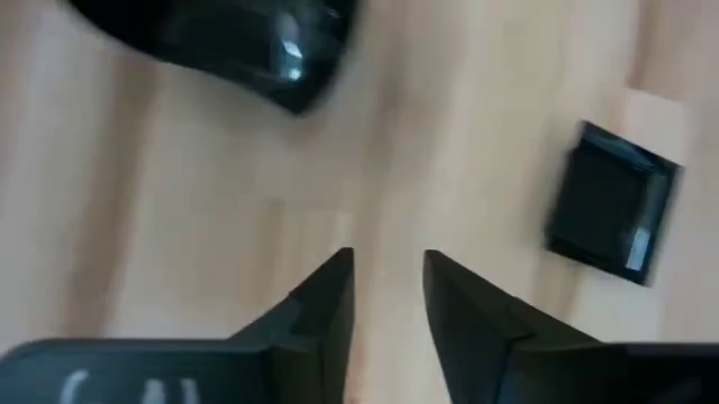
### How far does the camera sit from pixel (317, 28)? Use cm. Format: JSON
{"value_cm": 11.9}

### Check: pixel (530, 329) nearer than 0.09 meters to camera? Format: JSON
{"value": true}

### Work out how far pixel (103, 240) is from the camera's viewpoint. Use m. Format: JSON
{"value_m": 0.133}

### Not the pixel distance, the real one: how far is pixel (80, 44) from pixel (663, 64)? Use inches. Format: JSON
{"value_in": 10.7}

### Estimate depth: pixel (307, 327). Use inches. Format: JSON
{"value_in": 2.4}

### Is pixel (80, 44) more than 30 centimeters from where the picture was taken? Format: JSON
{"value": false}

